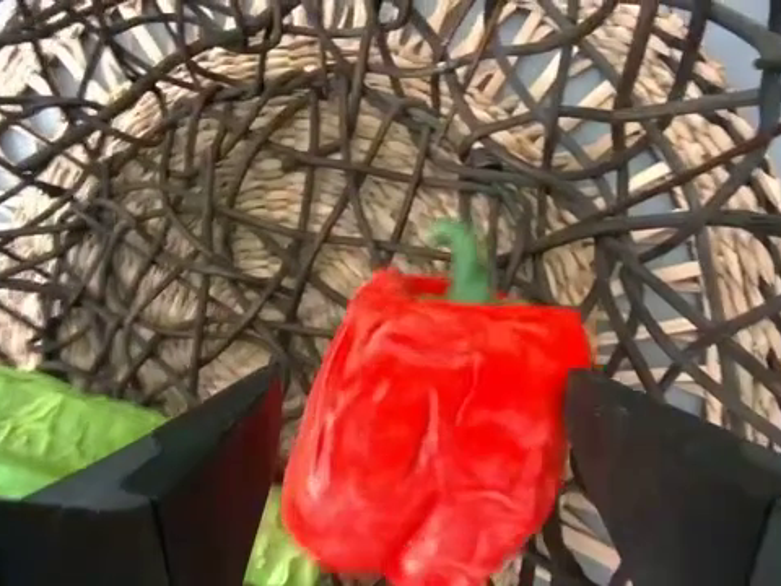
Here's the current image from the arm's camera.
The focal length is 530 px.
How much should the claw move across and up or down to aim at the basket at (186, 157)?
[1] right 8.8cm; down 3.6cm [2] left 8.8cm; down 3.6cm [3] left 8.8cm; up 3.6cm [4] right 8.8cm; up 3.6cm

3

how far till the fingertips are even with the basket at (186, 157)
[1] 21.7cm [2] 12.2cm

2

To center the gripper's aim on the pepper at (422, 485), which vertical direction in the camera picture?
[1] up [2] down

2

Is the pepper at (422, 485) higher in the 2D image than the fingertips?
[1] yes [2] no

2

